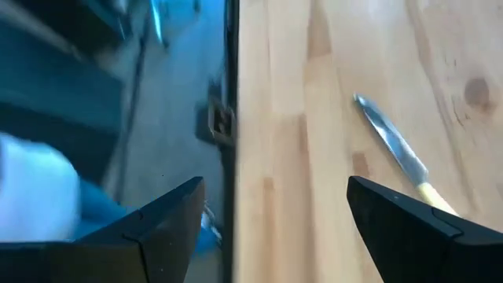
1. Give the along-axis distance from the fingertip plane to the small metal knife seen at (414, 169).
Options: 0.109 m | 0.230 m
0.109 m
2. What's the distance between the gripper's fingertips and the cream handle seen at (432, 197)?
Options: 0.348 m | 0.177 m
0.177 m
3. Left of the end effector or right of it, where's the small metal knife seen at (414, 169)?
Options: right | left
right
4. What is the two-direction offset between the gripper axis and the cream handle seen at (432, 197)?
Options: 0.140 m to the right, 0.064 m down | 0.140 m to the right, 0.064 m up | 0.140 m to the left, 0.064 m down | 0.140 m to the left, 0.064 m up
0.140 m to the right, 0.064 m down
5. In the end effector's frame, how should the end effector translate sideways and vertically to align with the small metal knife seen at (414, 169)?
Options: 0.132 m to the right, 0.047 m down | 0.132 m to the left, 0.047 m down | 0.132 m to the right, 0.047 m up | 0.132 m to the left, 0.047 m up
0.132 m to the right, 0.047 m down
